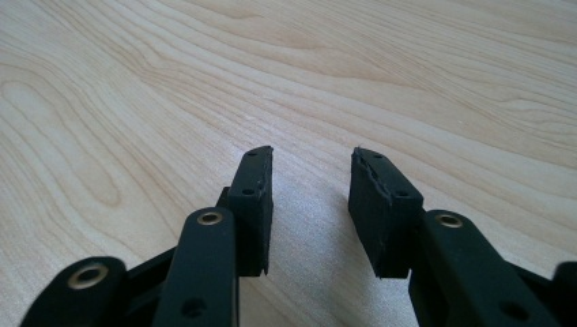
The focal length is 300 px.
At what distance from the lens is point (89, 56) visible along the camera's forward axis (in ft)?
0.525

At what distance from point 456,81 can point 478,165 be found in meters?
0.054

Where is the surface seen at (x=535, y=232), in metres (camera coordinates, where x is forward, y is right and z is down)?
(0.105, 0.088, 0.025)

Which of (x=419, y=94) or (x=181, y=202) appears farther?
(x=419, y=94)

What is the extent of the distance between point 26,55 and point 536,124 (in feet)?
0.856

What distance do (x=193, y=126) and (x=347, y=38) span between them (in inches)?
4.07

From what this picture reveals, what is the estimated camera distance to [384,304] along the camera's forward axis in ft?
0.298

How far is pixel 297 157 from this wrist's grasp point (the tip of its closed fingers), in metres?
0.015

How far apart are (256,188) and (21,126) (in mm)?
129

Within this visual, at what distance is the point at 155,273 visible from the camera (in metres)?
0.062

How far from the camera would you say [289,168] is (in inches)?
4.71

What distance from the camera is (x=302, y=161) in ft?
0.399

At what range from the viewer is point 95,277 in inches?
2.14

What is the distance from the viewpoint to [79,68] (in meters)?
0.154

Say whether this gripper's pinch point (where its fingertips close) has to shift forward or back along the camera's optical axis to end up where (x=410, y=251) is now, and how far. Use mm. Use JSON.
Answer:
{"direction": "back", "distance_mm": 43}

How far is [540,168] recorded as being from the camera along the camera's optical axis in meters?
0.121

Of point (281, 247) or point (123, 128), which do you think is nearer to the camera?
point (281, 247)

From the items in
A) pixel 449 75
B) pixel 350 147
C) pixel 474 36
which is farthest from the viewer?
pixel 474 36

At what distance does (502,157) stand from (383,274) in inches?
3.53

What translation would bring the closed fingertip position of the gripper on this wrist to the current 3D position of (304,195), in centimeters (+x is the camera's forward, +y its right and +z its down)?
(0.0, -0.3, 0.6)

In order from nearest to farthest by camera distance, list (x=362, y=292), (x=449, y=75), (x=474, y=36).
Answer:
(x=362, y=292)
(x=449, y=75)
(x=474, y=36)

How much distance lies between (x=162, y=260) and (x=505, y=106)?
0.160 metres

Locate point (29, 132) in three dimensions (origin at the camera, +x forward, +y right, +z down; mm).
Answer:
(129, -113, -13)

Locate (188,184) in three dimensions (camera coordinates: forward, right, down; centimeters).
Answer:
(11.5, -3.9, 0.8)

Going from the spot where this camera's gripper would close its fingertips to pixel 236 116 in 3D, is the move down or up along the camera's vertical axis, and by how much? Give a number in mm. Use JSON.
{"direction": "up", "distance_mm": 28}

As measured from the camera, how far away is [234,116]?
0.136 meters

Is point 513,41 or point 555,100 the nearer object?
point 555,100
